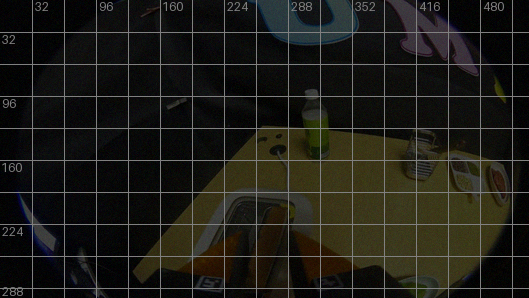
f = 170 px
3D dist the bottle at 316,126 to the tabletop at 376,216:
266 millimetres
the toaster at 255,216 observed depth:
177 millimetres
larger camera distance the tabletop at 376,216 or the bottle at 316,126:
the bottle
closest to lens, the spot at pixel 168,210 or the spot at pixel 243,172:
the spot at pixel 243,172
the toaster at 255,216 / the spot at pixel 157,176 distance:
617 millimetres
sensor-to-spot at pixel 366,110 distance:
476 millimetres
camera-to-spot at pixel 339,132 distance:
547 millimetres
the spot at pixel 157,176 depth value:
612 millimetres
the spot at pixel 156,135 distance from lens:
609 millimetres
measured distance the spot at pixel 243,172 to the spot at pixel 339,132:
351 millimetres
